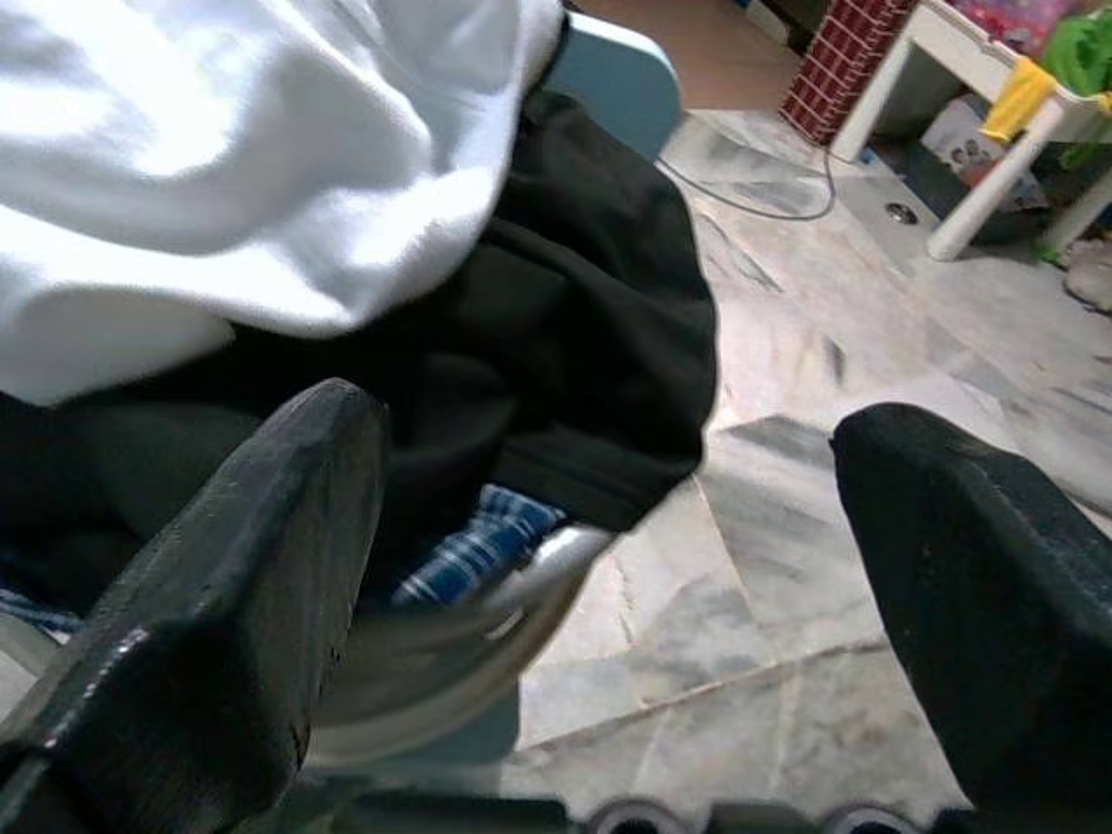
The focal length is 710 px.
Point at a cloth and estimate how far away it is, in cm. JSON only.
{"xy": [508, 525], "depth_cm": 22.4}
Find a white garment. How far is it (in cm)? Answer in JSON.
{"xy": [284, 165], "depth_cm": 17.8}
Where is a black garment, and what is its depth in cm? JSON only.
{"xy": [549, 374], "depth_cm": 24.7}
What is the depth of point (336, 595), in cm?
8.2
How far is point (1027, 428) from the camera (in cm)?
126.6
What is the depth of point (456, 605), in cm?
21.1
